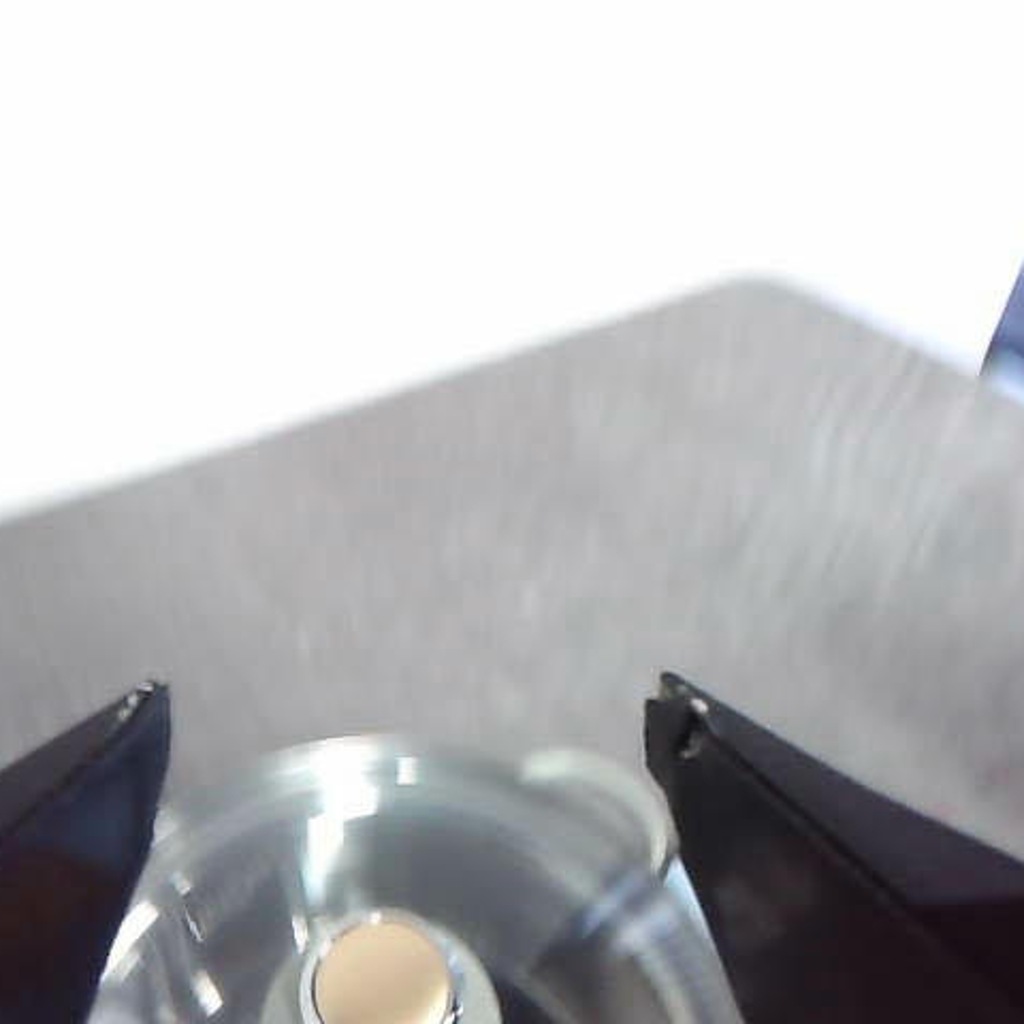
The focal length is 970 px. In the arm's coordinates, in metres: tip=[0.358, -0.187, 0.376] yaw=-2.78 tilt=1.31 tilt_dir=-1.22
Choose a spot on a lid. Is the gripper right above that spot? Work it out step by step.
Lid: pixel (353, 875)
Where the gripper would land: below the picture
Offset right in the picture ≈ -0.018 m
Offset up in the picture ≈ 0.136 m
Picture right, in the arm's axes = (cos(yaw), sin(yaw)) = (cos(-2.78), sin(-2.78)) = (-0.935, -0.354)
Picture up, in the arm's axes = (-sin(yaw), cos(yaw)) = (0.354, -0.935)
Move = offset right * picture right + offset up * picture up = -0.018 * (-0.935, -0.354) + 0.136 * (0.354, -0.935) = (0.065, -0.121) m
Target = tip + move = (0.358, -0.187) + (0.065, -0.121) = (0.423, -0.308) m
Length of the move = sqrt(0.065^2 + (-0.121)^2) = 0.137 m
Lined up (within 0.02 m)? 0.137 >= 0.02, so no
